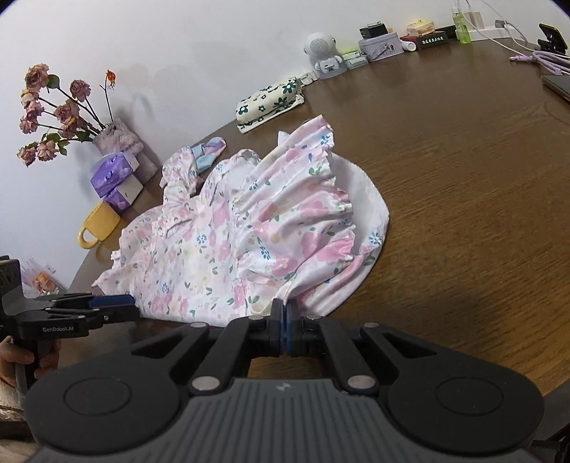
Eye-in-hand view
From this vantage point, how far off is the point at x=238, y=90?

approximately 690 millimeters

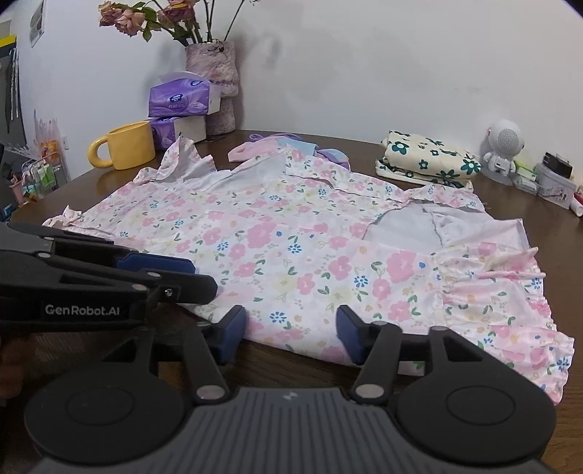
From this vantage point, how far off is the point at x=182, y=188?

approximately 335 millimeters

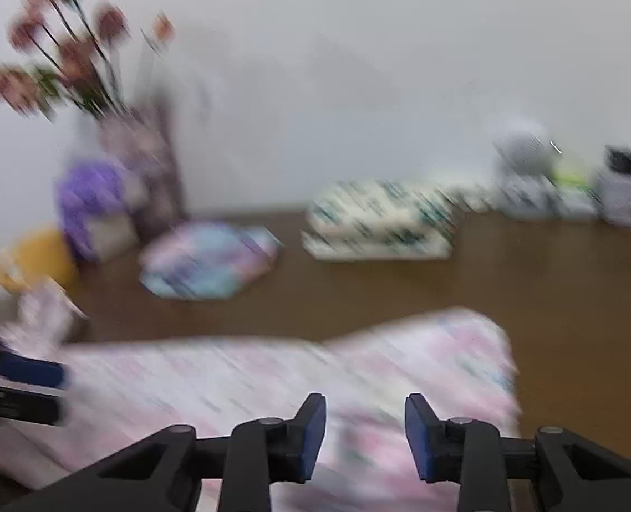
From this vantage point, how far off is the point at x=350, y=36?

approximately 587 millimeters

